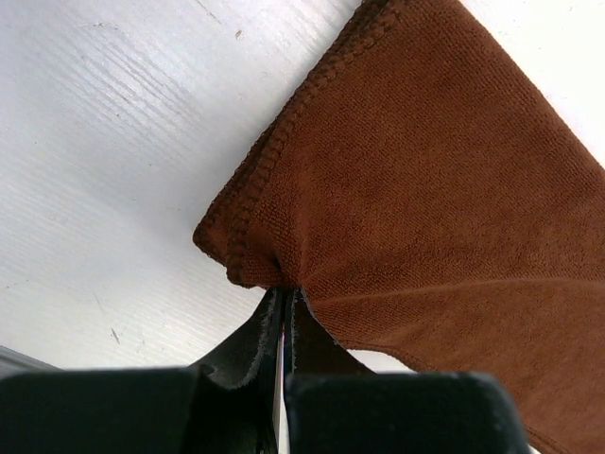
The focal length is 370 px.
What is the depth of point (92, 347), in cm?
18.6
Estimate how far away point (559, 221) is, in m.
0.183
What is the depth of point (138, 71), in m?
0.132
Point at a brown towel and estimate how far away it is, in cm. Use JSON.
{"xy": [419, 189], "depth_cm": 16.5}
